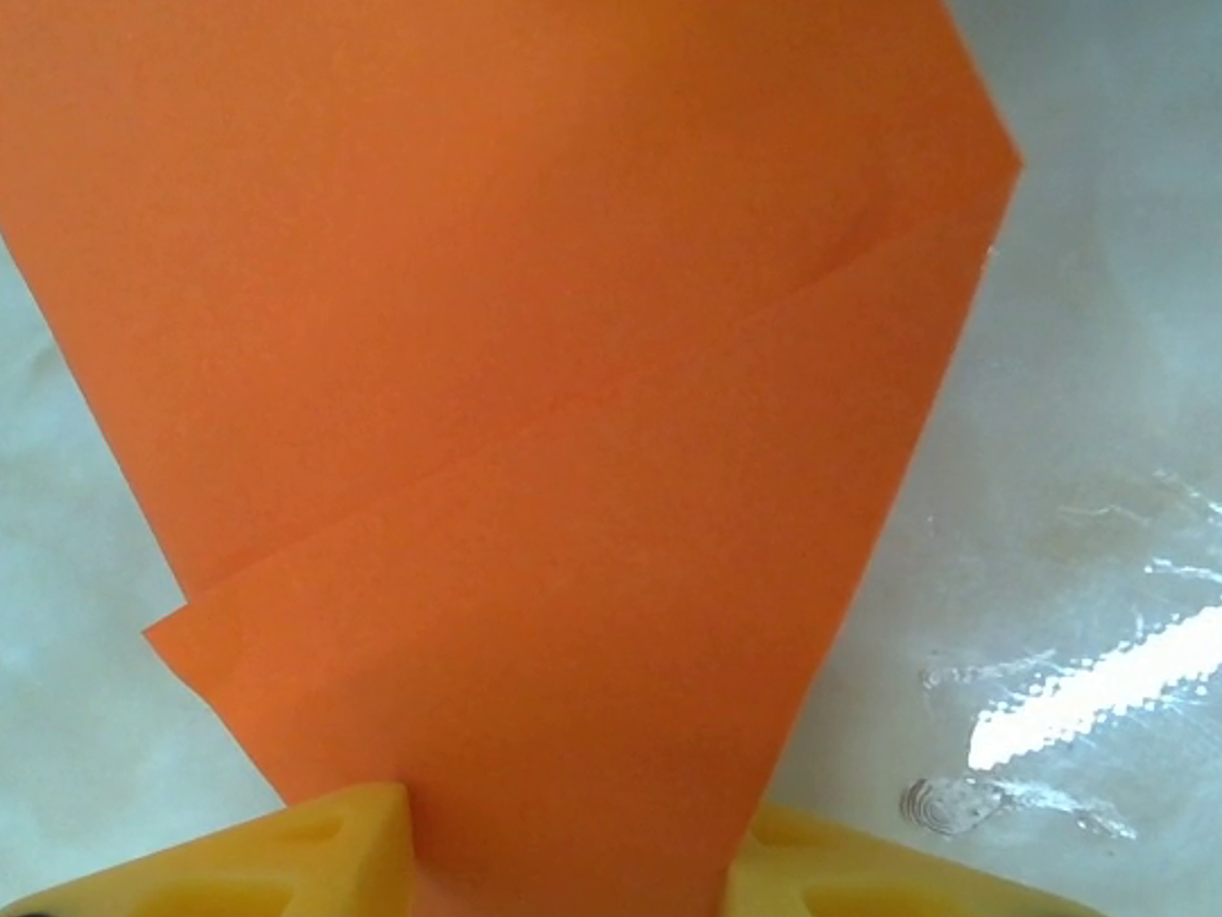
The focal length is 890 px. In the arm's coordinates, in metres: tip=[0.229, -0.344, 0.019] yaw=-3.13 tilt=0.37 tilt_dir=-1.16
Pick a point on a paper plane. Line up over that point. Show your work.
Paper plane: at (510, 406)
Going straight down, the gripper lands at: (547, 828)
Gap right in the picture ≈ -0.005 m
Gap up in the picture ≈ 0.044 m
Picture right, in the arm's axes = (cos(yaw), sin(yaw)) = (cos(-3.13), sin(-3.13)) = (-1.000, -0.012)
Picture up, in the arm's axes = (-sin(yaw), cos(yaw)) = (0.012, -1.000)
Move = gap right × picture right + gap up × picture up = -0.005 × (-1.000, -0.012) + 0.044 × (0.012, -1.000) = (0.006, -0.044) m
Goal = tip + move = (0.229, -0.344) + (0.006, -0.044) = (0.235, -0.388) m
Length of the move = √(0.006² + (-0.044)²) = 0.044 m
Lined up to begin with (within 0.02 m)? 0.044 ≥ 0.02, so no
